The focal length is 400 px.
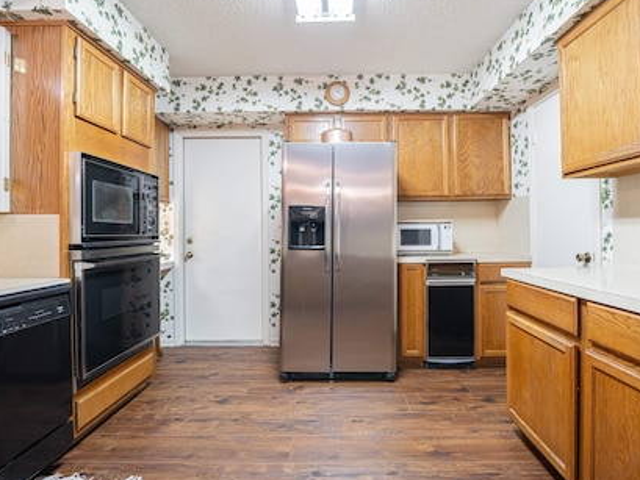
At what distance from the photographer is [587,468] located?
1396mm

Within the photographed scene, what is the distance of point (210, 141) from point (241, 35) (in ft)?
4.55

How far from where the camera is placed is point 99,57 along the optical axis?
229cm

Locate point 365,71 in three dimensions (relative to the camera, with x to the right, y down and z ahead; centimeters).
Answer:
(40, -145, 330)

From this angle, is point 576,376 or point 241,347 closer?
point 576,376

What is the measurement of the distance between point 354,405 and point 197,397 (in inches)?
40.3

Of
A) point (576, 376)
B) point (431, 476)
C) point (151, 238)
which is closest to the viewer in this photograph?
point (576, 376)

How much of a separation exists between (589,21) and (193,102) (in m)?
2.92

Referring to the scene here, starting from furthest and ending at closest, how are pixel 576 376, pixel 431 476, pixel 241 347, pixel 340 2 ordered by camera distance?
pixel 241 347 > pixel 340 2 > pixel 431 476 > pixel 576 376

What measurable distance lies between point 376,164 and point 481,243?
1.50m

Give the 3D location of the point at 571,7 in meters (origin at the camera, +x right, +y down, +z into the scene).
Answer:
(1.21, -1.12, 1.78)

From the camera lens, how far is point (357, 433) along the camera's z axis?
2.16 meters

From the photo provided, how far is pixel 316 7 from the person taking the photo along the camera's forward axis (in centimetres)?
223

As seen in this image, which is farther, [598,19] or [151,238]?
[151,238]

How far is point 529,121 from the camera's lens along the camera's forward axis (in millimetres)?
3059

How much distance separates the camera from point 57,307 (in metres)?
1.92

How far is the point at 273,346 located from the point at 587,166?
9.87 feet

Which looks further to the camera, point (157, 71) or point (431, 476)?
point (157, 71)

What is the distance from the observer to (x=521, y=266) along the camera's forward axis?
309cm

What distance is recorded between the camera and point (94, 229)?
2.15 m

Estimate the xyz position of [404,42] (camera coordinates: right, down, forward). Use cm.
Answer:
(61, -142, 274)

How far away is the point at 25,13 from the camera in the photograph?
1962mm

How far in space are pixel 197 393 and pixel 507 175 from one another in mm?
3025
